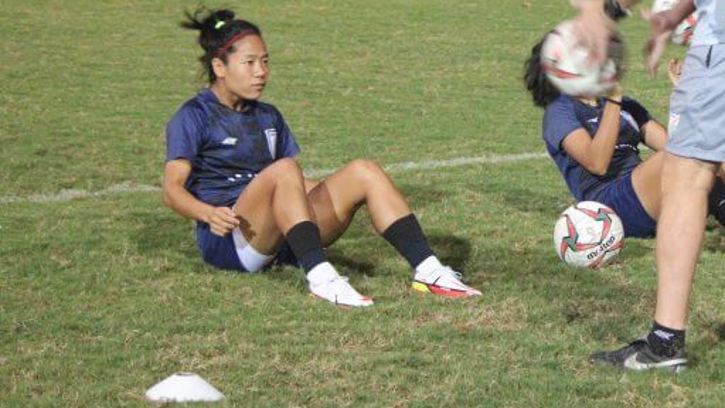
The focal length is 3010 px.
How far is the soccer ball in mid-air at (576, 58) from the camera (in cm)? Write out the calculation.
Endpoints: (538, 57), (624, 57)
Physical span ≈ 27.1 cm
Span in pixels = 624 - 538 = 86 px
Depth = focal length × physical span / span in pixels = 3010 × 27.1 / 86 = 948.5 cm
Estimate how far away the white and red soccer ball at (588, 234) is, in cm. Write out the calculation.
Endpoints: (553, 234), (624, 234)
Physical span ≈ 27.3 cm
Span in pixels = 624 - 553 = 71 px
Depth = focal length × physical span / span in pixels = 3010 × 27.3 / 71 = 1157.4 cm
